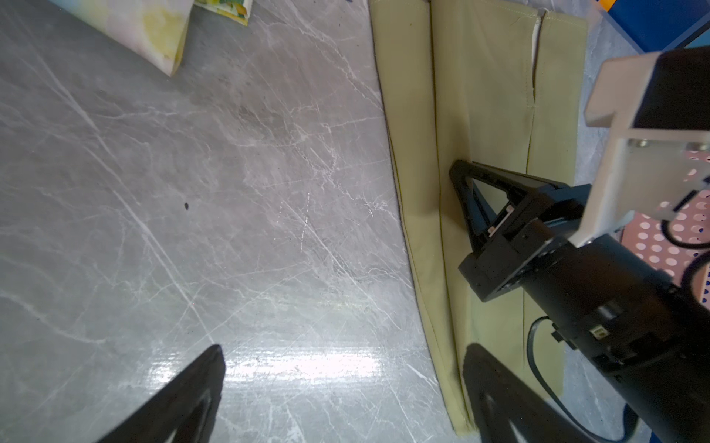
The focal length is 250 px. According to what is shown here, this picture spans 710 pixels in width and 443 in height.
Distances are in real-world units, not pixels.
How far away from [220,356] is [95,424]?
0.14 meters

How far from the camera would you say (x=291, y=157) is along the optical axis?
181 millimetres

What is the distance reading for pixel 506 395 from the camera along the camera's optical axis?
2.89 inches

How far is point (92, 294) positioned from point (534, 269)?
26.6 centimetres

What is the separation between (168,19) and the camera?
0.12 metres

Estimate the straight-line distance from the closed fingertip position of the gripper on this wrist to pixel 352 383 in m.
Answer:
0.15

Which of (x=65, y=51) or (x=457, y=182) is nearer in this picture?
(x=65, y=51)

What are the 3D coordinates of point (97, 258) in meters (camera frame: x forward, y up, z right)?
(0.143, -0.022, -0.143)

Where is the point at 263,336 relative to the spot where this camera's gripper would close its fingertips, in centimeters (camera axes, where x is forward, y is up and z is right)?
(8.9, -3.1, -6.0)

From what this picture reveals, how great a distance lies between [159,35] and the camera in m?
0.12

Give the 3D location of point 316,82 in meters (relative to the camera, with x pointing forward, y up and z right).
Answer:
(0.183, 0.093, -0.022)

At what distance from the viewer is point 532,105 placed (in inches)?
10.71

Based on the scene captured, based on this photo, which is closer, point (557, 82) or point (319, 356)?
point (319, 356)

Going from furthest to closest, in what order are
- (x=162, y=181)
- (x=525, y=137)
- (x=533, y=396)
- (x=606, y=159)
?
(x=525, y=137), (x=162, y=181), (x=606, y=159), (x=533, y=396)

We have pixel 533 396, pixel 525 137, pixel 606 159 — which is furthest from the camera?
pixel 525 137

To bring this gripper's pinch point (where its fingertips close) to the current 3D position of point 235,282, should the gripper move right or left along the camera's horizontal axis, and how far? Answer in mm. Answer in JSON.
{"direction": "left", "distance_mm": 76}

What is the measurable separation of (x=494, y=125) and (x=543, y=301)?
17.3 cm

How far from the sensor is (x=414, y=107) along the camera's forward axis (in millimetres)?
218

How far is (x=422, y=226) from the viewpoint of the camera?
9.10 inches

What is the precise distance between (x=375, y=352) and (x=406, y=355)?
0.04m

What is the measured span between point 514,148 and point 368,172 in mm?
180

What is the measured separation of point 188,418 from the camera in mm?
73

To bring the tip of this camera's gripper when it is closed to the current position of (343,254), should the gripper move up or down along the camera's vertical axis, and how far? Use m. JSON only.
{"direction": "up", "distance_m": 0.022}

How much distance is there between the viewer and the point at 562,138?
293mm

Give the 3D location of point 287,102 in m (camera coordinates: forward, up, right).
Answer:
(0.176, 0.076, -0.042)

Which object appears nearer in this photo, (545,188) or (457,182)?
(545,188)

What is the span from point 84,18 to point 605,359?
305 mm
